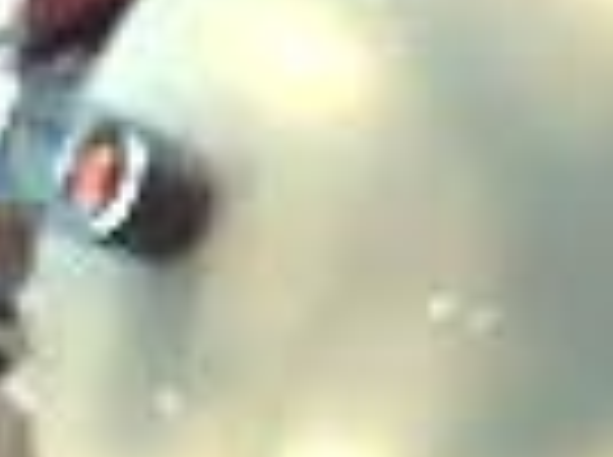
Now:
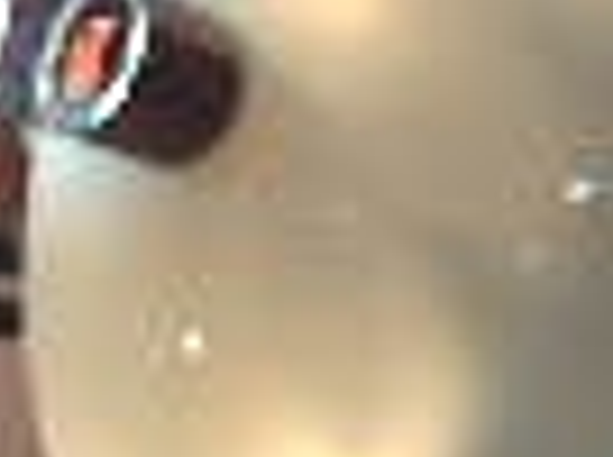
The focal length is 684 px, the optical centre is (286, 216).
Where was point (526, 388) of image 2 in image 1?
[416, 443]
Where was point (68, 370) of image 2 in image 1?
[65, 427]
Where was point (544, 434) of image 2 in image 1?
out of view
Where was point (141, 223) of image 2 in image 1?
[129, 307]
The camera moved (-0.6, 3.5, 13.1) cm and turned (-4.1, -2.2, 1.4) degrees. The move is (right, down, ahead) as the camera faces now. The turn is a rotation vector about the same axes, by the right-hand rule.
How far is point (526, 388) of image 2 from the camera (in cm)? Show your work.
In image 1: (416, 443)
Lens distortion: too large to triangulate
Depth by eye ~ 30.0 cm
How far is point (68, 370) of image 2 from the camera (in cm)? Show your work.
In image 1: (65, 427)
Lens distortion: too large to triangulate
Depth by eye ~ 53.6 cm
